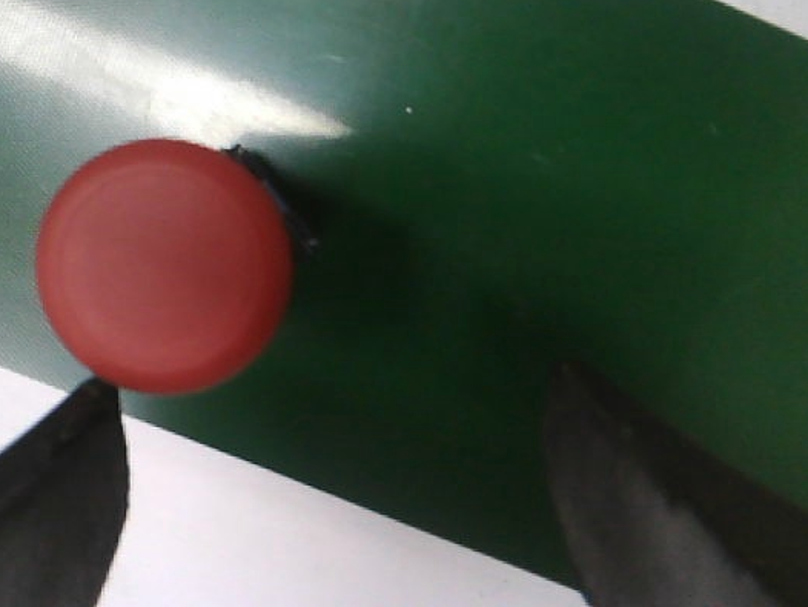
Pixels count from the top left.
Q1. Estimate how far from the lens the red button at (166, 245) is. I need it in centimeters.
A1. 10.1

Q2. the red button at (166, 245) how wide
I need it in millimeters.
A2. 34

